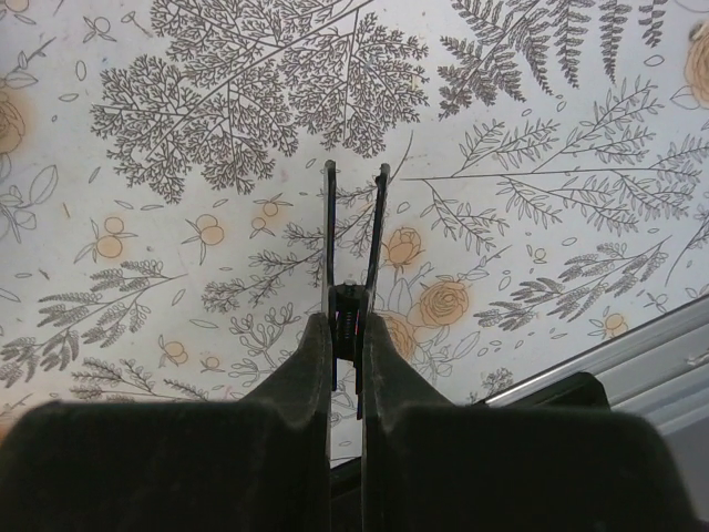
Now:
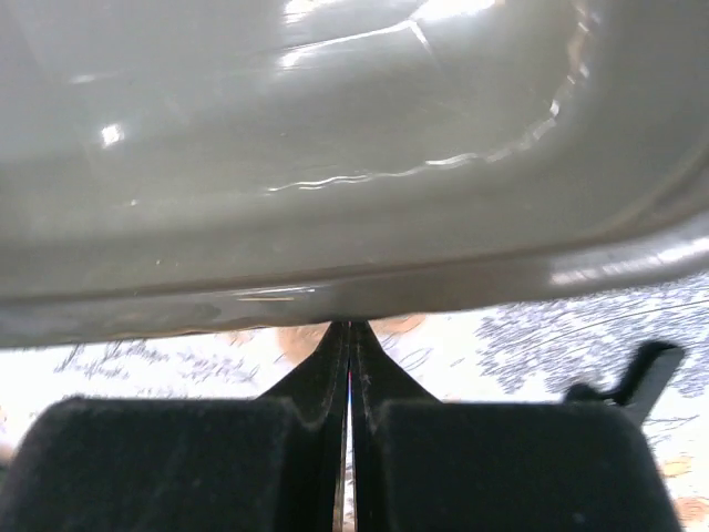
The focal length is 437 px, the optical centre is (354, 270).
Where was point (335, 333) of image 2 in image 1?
on the gripper
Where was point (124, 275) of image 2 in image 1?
out of view
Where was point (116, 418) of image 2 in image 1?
on the gripper
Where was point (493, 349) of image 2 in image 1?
[125, 148]
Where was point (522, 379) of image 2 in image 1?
[177, 179]
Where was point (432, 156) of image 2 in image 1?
out of view
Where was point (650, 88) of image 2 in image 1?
out of view
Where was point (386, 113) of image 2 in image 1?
out of view
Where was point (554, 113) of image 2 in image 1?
out of view
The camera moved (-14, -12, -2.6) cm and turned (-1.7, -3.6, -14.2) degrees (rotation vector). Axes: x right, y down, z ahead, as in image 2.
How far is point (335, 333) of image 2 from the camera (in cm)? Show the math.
Same point in image 1: it moves with the camera, so can't triangulate
Estimated depth ≈ 12.7 cm
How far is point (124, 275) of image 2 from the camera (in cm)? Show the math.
Same point in image 1: out of view, so can't triangulate
Estimated depth ≈ 19.7 cm
